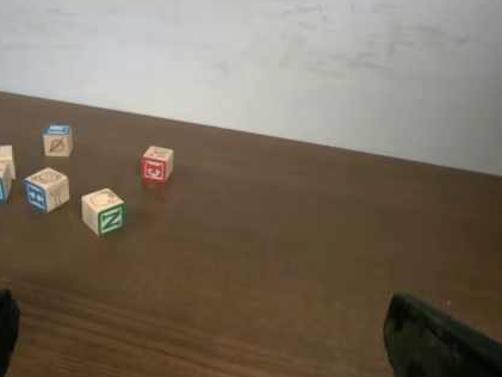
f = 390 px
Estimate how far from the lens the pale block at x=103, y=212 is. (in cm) The camera sees the pale block at x=103, y=212 at a depth of 36.0 cm.
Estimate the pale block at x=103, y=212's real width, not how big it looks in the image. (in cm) From the image, the width of the pale block at x=103, y=212 is estimated at 4.4 cm.
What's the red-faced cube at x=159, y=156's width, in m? A grasp on the red-faced cube at x=159, y=156 requires a jaw opening of about 0.037 m.
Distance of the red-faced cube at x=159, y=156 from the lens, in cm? The red-faced cube at x=159, y=156 appears at a camera distance of 45.9 cm.
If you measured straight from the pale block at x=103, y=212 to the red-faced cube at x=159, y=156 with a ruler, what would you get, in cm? The distance from the pale block at x=103, y=212 to the red-faced cube at x=159, y=156 is 12.0 cm.
